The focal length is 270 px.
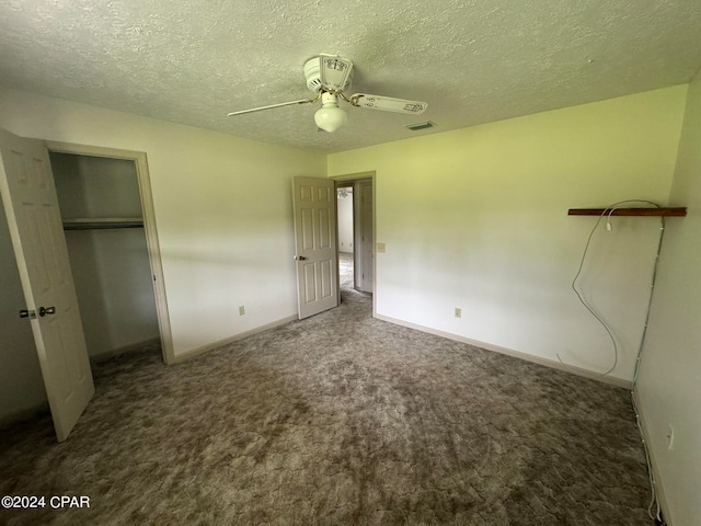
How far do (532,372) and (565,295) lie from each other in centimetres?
79

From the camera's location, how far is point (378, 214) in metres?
3.74

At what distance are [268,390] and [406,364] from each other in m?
1.36

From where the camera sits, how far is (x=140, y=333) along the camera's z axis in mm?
3225

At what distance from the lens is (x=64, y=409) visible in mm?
1890

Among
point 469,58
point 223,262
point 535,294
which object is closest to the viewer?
point 469,58

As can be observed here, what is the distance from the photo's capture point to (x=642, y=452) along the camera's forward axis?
1.74m

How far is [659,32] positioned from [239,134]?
326 centimetres

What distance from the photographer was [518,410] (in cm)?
212

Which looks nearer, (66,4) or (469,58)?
(66,4)

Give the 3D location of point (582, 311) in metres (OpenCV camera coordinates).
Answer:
(2.10, 0.44, 2.47)

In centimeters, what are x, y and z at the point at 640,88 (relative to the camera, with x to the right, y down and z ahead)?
(211, -127, 198)

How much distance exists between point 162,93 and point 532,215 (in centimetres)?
328

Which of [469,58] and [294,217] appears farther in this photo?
[294,217]

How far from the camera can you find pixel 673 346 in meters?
1.62

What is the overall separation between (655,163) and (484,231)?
130cm

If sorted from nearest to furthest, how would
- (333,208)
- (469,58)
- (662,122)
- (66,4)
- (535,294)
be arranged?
(66,4)
(469,58)
(662,122)
(535,294)
(333,208)

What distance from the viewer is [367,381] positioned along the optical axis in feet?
8.27

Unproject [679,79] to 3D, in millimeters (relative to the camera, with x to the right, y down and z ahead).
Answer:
(2254, -1257, 1865)

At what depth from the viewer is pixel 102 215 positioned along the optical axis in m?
2.87

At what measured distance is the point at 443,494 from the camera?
150cm

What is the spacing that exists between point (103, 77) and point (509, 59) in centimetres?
252

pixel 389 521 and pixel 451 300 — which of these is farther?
pixel 451 300
